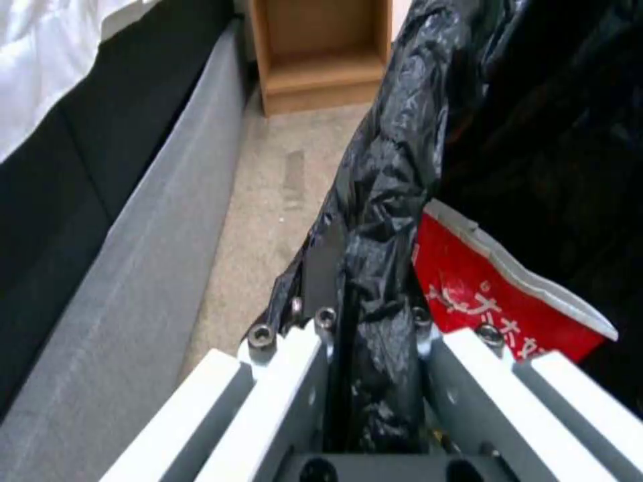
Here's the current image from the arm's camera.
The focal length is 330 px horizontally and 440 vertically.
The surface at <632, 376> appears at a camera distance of 207 mm.
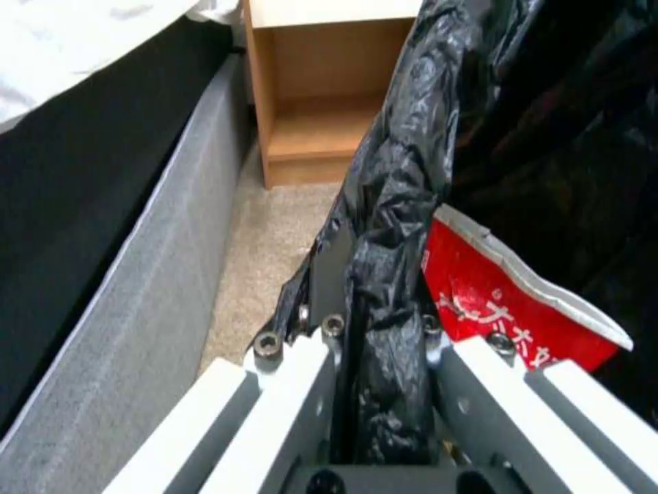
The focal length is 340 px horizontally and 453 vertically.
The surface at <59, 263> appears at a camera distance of 295 mm.
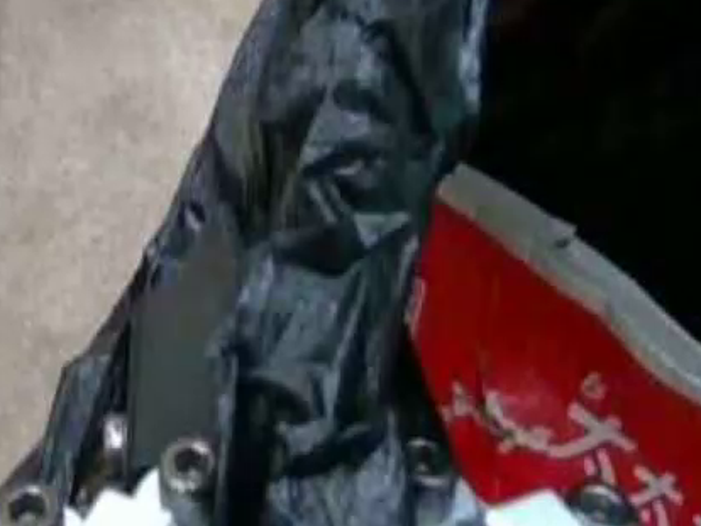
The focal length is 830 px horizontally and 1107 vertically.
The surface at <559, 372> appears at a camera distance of 258 mm.
